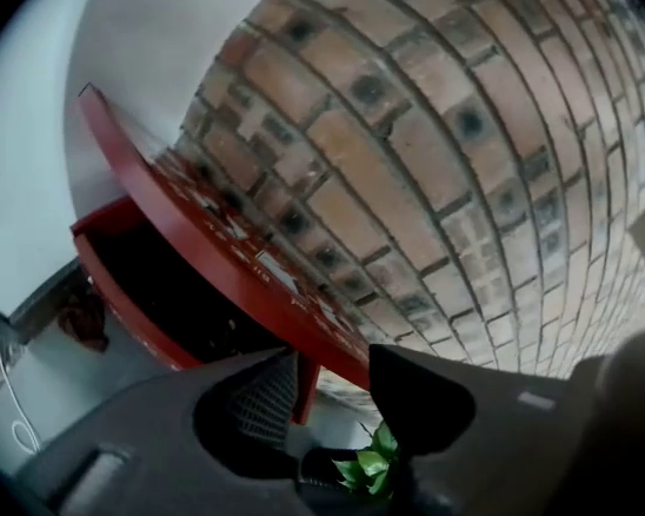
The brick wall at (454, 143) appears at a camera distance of 13.7 cm.
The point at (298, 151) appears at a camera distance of 19.3 cm.
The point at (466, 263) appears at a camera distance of 20.0 cm.
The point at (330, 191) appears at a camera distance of 20.9 cm.
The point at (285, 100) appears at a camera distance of 16.3 cm.
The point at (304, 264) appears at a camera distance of 28.3 cm.
